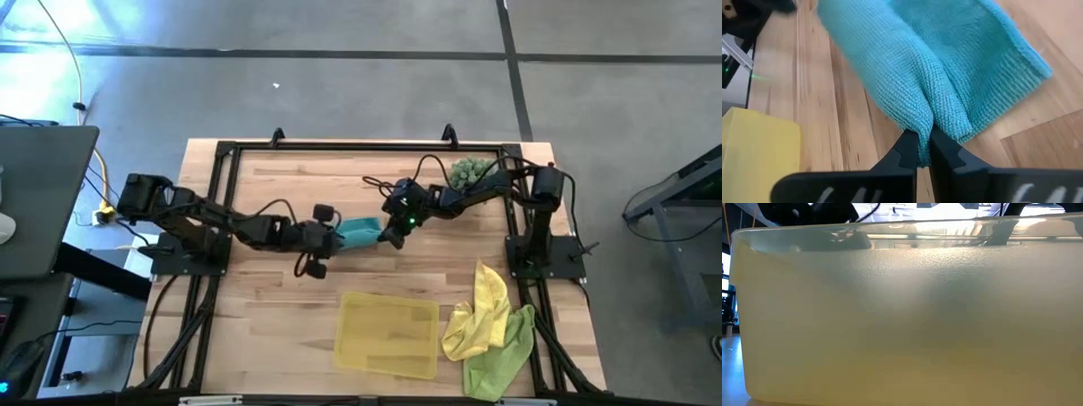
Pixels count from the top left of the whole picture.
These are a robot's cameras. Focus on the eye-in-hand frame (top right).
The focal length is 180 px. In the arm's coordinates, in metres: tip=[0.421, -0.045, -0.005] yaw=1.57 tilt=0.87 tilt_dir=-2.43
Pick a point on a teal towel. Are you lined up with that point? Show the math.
Teal towel: pixel (932, 115)
Where the gripper would land, going straight down: (930, 134)
Gap right in the image ~ 0.008 m
Gap up in the image ~ 0.010 m
Image right, in the arm's axes = (cos(yaw), sin(yaw)) = (cos(1.57), sin(1.57)) = (0.001, 1.000)
Image up, in the arm's axes = (-sin(yaw), cos(yaw)) = (-1.000, 0.001)
Move = gap right * image right + gap up * image up = 0.008 * (0.001, 1.000) + 0.010 * (-1.000, 0.001) = (-0.010, 0.008) m
Goal = tip + move = (0.421, -0.045) + (-0.010, 0.008) = (0.411, -0.037) m
Length of the move = sqrt((-0.010)**2 + 0.008**2) = 0.013 m
Lined up (within 0.02 m)? 0.013 < 0.02, so yes
